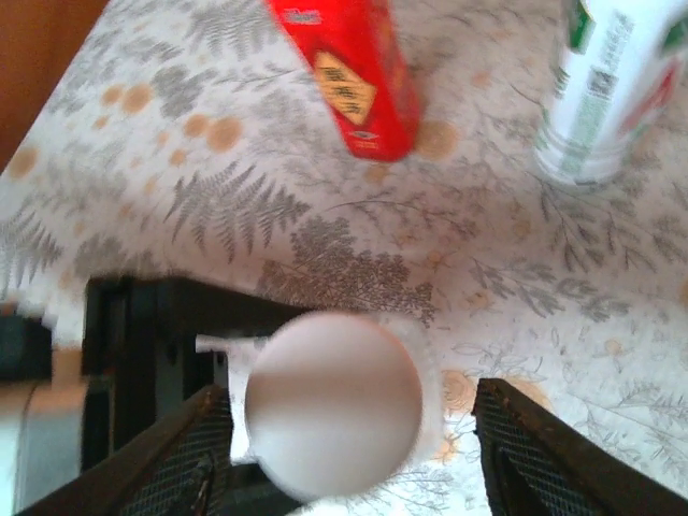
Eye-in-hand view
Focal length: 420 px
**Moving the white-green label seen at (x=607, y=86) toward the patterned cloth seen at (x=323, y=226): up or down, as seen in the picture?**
Down

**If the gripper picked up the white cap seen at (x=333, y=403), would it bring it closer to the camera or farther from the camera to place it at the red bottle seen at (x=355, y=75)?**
Farther

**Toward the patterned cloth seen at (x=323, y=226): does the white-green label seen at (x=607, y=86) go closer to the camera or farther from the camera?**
Farther

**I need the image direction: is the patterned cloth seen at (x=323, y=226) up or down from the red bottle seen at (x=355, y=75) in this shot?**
Down

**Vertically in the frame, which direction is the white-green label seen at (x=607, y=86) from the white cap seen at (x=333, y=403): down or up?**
Up

